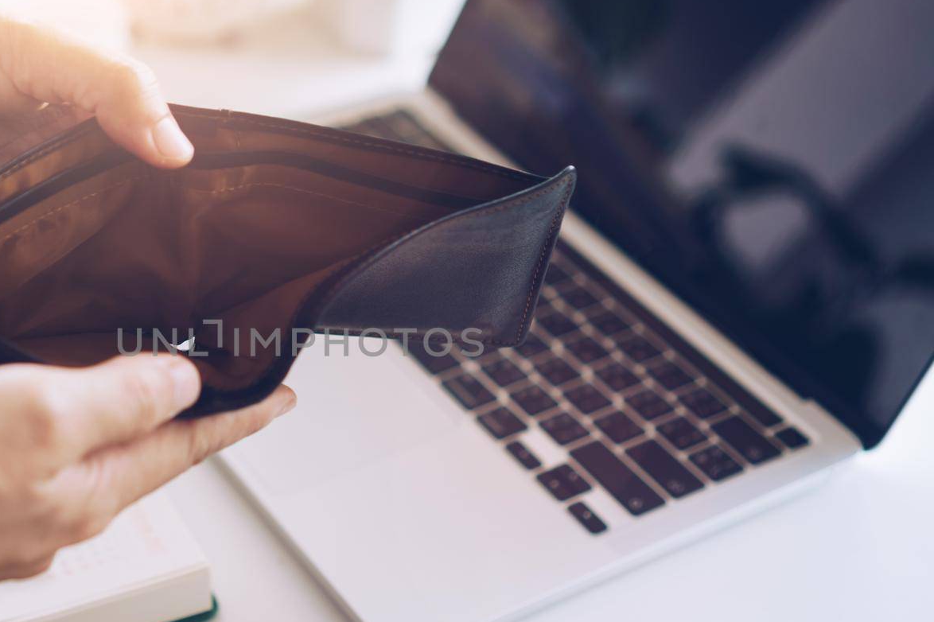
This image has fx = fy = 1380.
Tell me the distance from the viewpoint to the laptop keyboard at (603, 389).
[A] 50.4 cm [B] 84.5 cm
A
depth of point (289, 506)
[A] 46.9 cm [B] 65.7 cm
A
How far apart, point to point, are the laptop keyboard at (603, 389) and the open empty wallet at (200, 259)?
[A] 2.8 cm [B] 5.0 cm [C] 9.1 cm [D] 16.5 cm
D
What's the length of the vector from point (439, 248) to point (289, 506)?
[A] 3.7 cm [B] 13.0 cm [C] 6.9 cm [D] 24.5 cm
B
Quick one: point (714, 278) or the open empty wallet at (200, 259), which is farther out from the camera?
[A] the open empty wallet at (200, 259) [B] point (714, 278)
B
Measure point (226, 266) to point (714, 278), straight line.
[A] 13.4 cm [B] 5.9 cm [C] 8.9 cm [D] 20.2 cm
D
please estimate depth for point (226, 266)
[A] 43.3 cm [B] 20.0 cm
A
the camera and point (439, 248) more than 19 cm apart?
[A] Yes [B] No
A
